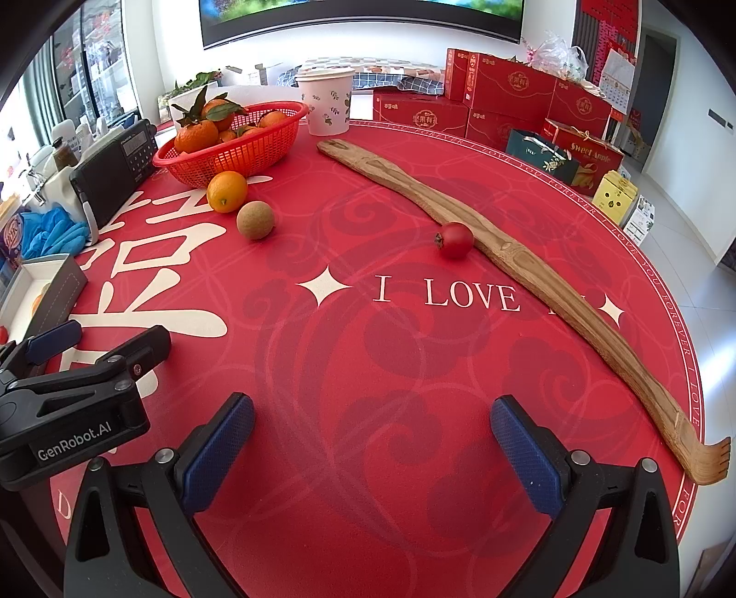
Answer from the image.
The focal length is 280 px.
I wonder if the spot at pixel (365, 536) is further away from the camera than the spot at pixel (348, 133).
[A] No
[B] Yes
A
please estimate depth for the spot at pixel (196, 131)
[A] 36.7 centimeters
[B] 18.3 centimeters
B
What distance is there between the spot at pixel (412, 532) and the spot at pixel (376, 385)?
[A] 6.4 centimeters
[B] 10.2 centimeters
A
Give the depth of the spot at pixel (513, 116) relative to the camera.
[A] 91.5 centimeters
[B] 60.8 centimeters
A
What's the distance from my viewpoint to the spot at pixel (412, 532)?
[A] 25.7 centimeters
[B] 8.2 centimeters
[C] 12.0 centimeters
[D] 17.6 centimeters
B
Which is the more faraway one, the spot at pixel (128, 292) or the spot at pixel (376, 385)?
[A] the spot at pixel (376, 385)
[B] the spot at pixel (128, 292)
B
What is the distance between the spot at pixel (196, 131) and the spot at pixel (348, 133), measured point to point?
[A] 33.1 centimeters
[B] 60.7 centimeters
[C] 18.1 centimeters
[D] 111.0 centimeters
C
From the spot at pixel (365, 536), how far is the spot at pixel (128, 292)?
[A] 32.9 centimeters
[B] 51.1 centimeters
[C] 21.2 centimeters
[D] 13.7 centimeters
C
